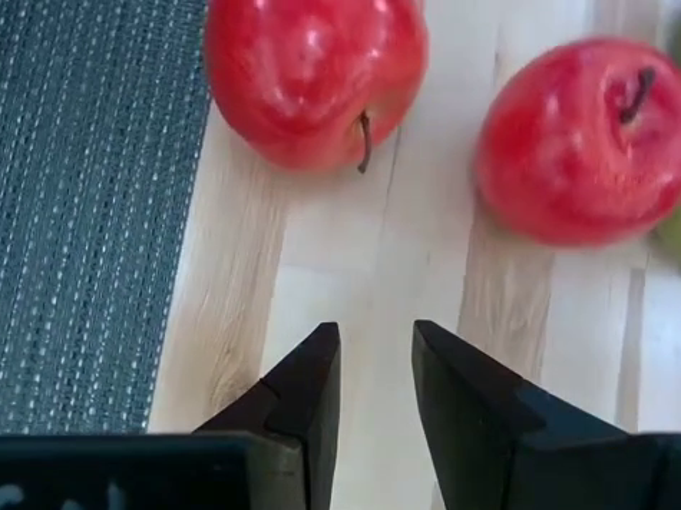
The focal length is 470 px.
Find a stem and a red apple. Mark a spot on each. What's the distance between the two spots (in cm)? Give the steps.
Stem: pixel (648, 73), depth ≈ 15.7 cm
Red apple: pixel (591, 141), depth ≈ 16.0 cm
Difference across the image ≈ 2.9 cm
Depth difference = 16.0 - 15.7 = 0.3 cm
Distance = √(difference across the image² + depth difference²) = √(2.9² + 0.3²) = 2.9 cm
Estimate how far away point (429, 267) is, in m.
0.219
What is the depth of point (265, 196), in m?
0.207
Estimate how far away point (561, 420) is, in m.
0.061
